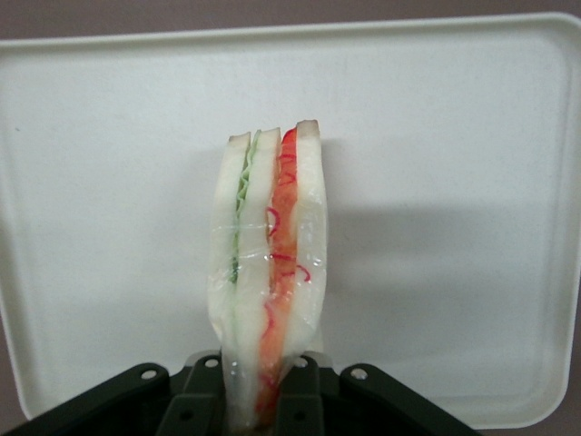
Q1. The sandwich at [269, 272] and pixel [173, 110]: which is further from the camera?
A1. The more distant is pixel [173, 110].

Q2. If I drew a straight line from pixel [152, 43] to the sandwich at [269, 272], how long would it be?
A2. Just about 17.1 centimetres.

Q3. Let me know the depth of pixel [182, 197].
A3. Looks like 22.8 centimetres.

Q4. Distance from camera to pixel [432, 365] minus distance to pixel [152, 43]: what is it?
A4. Close to 3.6 centimetres.

Q5. Which has the larger depth value, pixel [502, 421] or pixel [162, 77]?
A5. That would be pixel [502, 421].

Q6. Looking at this photo, what's the depth of pixel [189, 359]?
A6. Roughly 24.6 centimetres from the viewpoint.

Q7. Pixel [182, 197] to pixel [432, 365], how far?
A7. That's roughly 20.7 centimetres.

